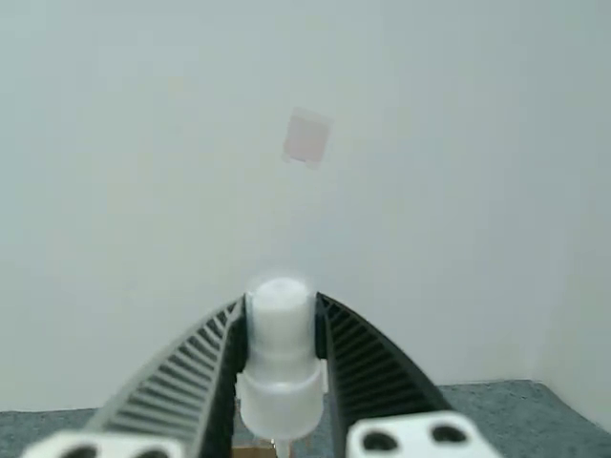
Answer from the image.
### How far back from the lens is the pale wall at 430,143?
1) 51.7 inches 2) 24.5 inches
2) 24.5 inches

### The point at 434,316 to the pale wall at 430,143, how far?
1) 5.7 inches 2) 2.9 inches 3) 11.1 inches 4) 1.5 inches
3) 11.1 inches

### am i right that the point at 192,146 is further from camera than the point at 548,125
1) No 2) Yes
1) No

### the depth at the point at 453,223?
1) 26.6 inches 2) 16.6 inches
1) 26.6 inches

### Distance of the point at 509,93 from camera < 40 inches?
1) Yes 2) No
1) Yes

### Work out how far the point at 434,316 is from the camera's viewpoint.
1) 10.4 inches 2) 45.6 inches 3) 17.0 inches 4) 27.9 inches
4) 27.9 inches

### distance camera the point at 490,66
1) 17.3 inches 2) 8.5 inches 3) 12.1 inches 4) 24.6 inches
4) 24.6 inches

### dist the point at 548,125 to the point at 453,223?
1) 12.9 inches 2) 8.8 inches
2) 8.8 inches

